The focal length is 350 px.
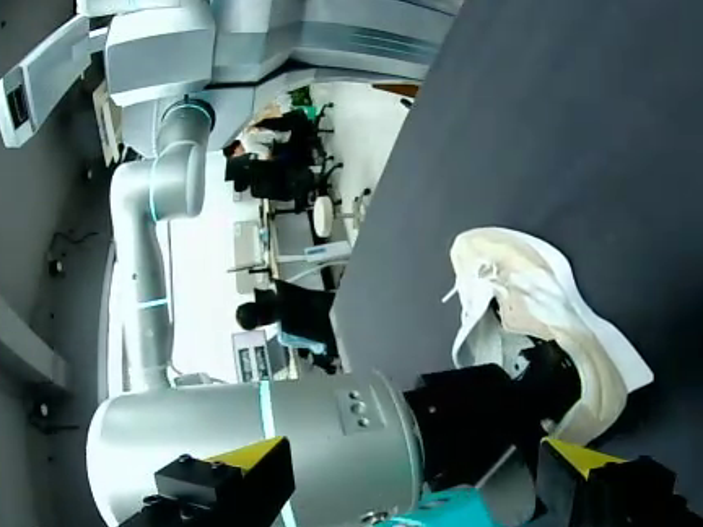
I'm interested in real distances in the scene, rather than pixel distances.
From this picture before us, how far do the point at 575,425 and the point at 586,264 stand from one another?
16.2cm

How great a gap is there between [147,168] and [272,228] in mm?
3168

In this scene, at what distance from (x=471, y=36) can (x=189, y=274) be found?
380.3 centimetres

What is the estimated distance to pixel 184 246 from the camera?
3801 mm

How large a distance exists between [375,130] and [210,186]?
2674mm

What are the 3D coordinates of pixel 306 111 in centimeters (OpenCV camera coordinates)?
(-66.3, -204.5, 429.9)

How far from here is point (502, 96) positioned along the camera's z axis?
0.381 meters

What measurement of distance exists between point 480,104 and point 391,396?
0.416 metres

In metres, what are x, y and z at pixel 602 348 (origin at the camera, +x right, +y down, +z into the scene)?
(0.210, 0.067, 0.227)

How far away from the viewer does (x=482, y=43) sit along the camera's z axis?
401 millimetres

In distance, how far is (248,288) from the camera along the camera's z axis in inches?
144.70

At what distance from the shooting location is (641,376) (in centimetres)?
21.0

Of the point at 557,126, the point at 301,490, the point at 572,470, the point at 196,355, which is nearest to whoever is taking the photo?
the point at 572,470

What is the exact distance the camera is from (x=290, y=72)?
2.540ft

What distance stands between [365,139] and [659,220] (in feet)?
9.464

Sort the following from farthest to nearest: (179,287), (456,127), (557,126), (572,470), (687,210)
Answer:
(179,287) → (456,127) → (557,126) → (687,210) → (572,470)

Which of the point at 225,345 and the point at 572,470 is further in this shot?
the point at 225,345

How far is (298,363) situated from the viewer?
276.6 centimetres

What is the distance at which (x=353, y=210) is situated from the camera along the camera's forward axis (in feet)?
10.110

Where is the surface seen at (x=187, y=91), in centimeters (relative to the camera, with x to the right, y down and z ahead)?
(-36.4, -37.5, 61.6)

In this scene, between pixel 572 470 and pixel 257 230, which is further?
pixel 257 230

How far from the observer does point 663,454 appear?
17.9 cm

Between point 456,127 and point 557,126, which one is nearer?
point 557,126
